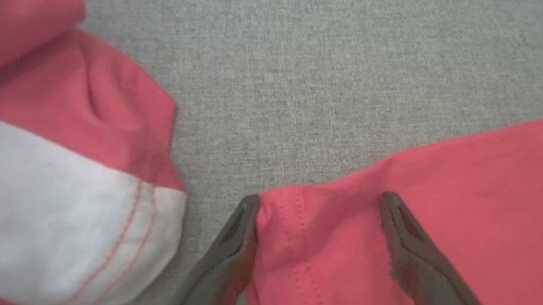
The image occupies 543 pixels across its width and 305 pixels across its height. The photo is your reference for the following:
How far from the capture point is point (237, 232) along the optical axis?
0.289ft

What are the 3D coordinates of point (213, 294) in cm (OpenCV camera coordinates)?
(-1.3, 3.2, 6.9)

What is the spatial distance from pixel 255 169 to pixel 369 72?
58 mm

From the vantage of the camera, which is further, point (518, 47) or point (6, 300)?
point (518, 47)

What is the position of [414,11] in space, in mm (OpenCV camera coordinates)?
(62, -61, 126)

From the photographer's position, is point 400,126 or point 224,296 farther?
point 400,126

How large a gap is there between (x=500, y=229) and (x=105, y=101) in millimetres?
134

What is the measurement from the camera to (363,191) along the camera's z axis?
0.327ft

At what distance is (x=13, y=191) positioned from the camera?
76 mm

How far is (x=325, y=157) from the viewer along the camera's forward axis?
0.344 ft

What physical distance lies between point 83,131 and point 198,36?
0.189 feet

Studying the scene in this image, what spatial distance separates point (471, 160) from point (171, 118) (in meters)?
0.11

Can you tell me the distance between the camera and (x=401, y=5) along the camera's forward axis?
0.13m

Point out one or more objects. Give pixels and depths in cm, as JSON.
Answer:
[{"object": "crumpled red-and-white garment", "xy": [18, 188], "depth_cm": 7.7}]

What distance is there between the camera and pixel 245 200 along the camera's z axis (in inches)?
3.88

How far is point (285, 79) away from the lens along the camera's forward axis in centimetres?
11.6

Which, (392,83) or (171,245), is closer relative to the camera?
(171,245)

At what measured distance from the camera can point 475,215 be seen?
95mm
